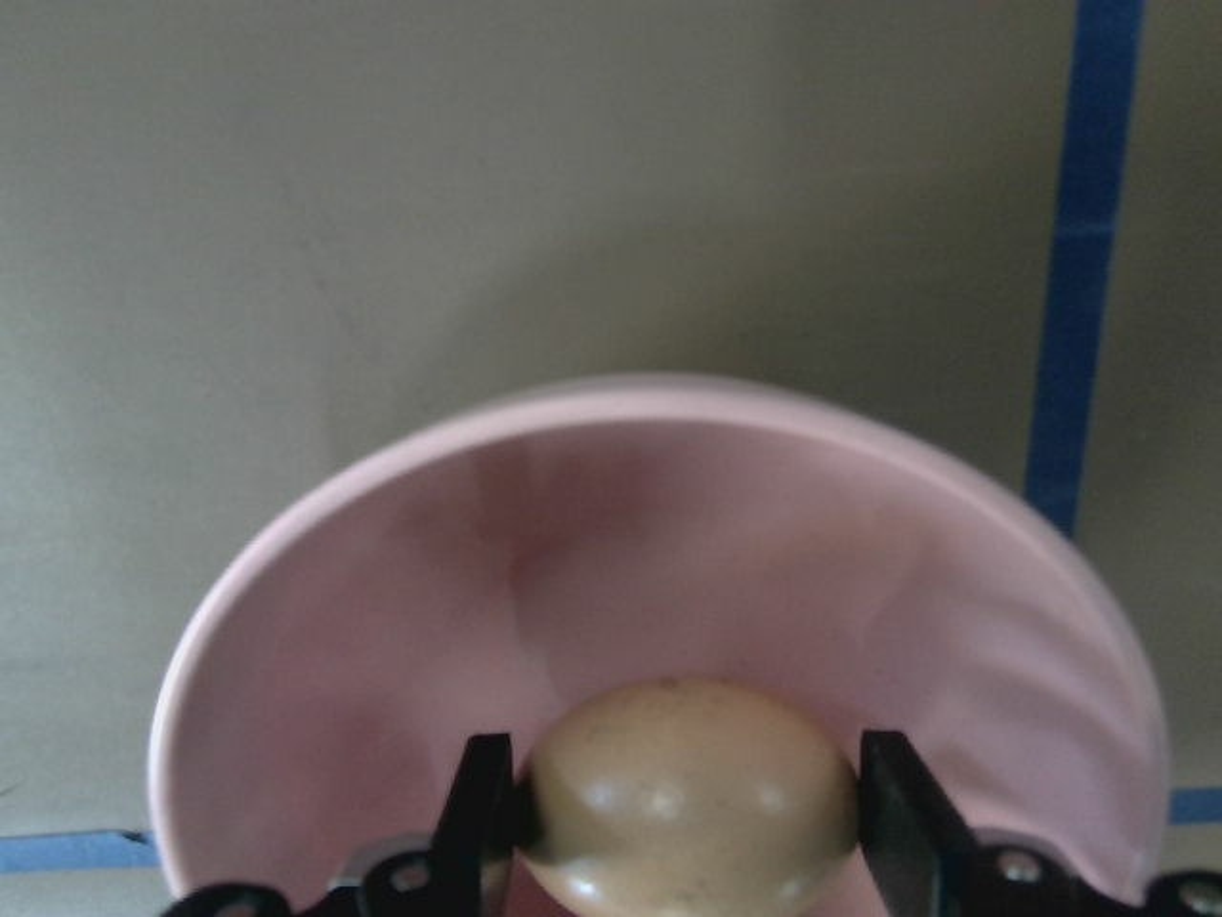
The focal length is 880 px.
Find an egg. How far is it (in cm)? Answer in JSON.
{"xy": [690, 797], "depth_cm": 13.4}
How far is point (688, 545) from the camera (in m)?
0.151
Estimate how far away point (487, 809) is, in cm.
12.8
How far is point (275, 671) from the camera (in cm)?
12.4
